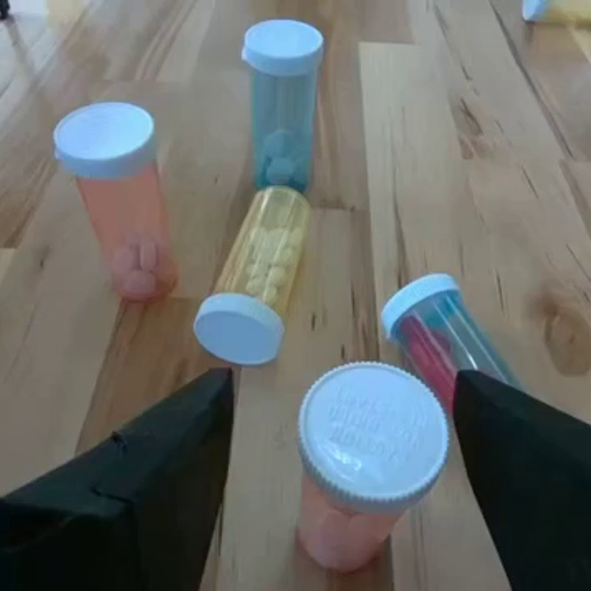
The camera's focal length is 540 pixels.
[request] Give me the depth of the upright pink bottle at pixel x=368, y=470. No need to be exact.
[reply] roughly 9 centimetres
